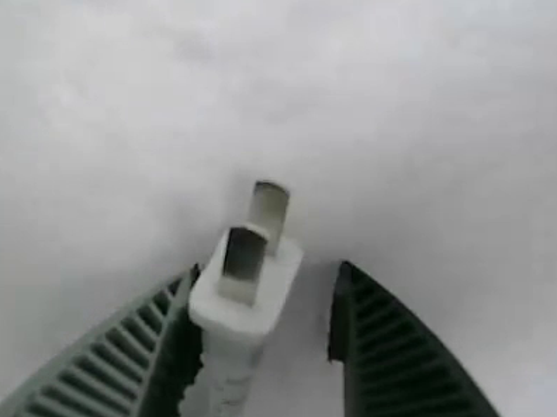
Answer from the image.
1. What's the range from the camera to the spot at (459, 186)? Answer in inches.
Maybe 4.7 in.
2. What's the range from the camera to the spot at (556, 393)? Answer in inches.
Maybe 5.9 in.
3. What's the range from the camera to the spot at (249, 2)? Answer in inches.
Maybe 3.9 in.
